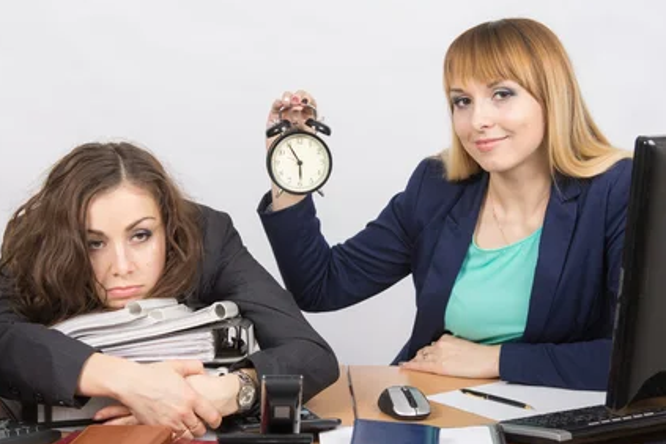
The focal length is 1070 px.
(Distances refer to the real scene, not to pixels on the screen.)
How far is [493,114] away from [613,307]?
1.84 feet

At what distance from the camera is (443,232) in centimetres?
288

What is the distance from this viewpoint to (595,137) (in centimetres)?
283

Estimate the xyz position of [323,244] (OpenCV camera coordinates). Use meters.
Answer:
(-0.03, 0.06, 2.93)

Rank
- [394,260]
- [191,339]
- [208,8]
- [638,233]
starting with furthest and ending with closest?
[208,8], [394,260], [191,339], [638,233]

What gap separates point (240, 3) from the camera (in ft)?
13.3

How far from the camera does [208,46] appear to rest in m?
4.04

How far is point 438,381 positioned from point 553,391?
256 mm

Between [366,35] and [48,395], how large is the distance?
2.42 meters

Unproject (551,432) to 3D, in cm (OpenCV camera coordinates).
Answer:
(39, 37, 191)

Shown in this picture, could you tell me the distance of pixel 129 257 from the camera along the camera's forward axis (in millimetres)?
2301

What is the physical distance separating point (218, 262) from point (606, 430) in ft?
3.15

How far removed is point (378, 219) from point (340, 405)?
88 centimetres

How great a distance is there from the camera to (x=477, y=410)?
2.22m

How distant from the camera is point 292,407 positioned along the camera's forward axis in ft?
6.14

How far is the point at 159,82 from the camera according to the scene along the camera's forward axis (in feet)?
13.3

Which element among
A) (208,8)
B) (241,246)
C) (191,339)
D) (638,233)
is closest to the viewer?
(638,233)

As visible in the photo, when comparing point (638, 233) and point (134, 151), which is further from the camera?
point (134, 151)

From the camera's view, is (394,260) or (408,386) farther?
(394,260)

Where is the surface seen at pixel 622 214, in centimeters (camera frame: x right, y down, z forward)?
(71, -2, 266)

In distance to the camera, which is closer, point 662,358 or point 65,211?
point 662,358

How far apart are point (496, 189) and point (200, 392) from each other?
3.76 ft

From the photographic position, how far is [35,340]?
2.08 metres
